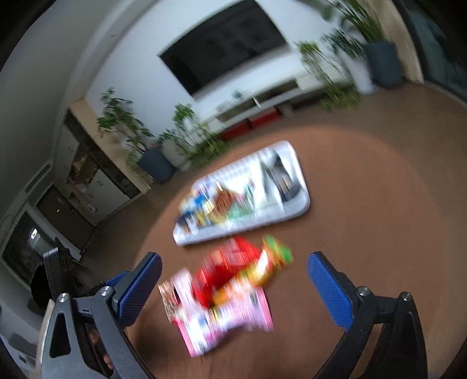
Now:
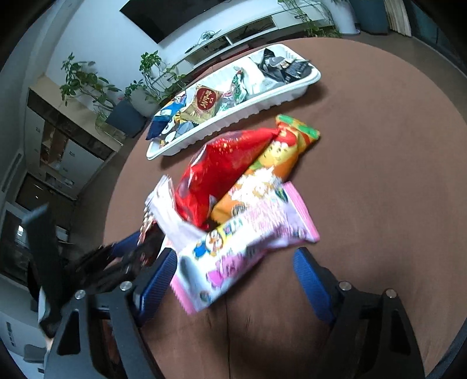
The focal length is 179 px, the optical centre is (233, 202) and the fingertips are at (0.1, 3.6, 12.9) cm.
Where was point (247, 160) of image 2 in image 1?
[239, 270]
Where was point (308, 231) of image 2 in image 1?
[266, 326]
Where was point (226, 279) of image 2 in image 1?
[214, 340]
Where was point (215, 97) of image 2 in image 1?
[230, 199]
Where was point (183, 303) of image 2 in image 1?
[188, 347]
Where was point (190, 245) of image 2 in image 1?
[196, 314]
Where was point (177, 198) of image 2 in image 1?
[193, 289]
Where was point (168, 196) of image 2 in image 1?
[187, 285]
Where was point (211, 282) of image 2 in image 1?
[206, 339]
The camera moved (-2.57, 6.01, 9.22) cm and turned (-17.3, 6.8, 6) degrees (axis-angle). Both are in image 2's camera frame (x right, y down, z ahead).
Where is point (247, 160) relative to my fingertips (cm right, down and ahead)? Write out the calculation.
Match in image 1: (239, 270)
Lens distortion: too large to triangulate
Estimated depth ≈ 14.9 cm
Right of the camera = (x − centre x) × depth / focal length = (247 − 233) × 14.9 / 179 = 1.2 cm
Down from the camera = (y − centre y) × depth / focal length = (160 − 202) × 14.9 / 179 = -3.5 cm
From the fingertips = (right, down, depth) − fingertips = (1.2, -3.5, 14.9) − (0.1, 3.6, 12.9) = (1.1, -7.1, 2.0) cm
Would closing now pinch that exact spot? no
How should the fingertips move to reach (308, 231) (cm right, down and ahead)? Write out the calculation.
Match in image 1: (266, 326)
Lens distortion: too large to triangulate
Estimated depth ≈ 11.5 cm
Right of the camera ≈ 5.2 cm
Down from the camera ≈ 2.0 cm
From the fingertips = (right, down, depth) − fingertips = (5.2, 2.0, 11.5) − (0.1, 3.6, 12.9) = (5.1, -1.6, -1.4) cm
Would closing now pinch that exact spot? no
